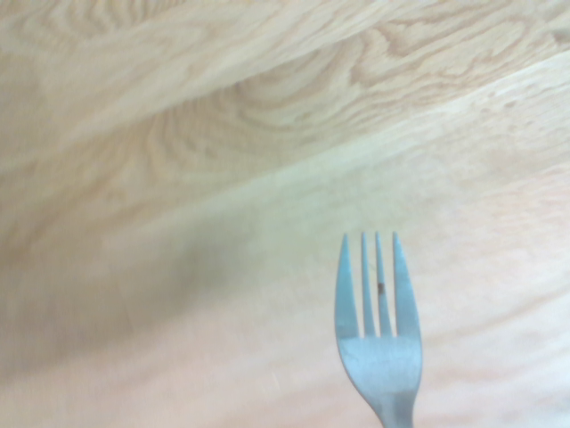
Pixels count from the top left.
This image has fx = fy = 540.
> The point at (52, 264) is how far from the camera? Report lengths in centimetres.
25.5 centimetres.
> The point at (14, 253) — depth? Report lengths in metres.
0.256 metres.
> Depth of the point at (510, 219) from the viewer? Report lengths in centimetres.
26.0 centimetres.
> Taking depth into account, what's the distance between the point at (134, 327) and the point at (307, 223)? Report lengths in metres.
0.094 metres.
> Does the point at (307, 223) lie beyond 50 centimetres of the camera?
No.
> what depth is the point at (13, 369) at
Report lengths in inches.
9.7 inches.
